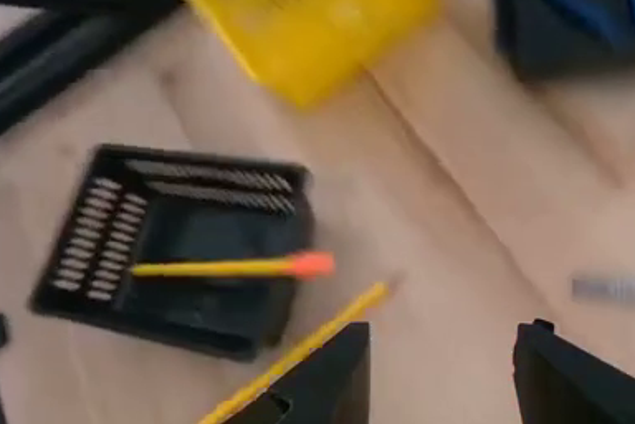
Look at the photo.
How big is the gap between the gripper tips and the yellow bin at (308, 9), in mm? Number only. 367
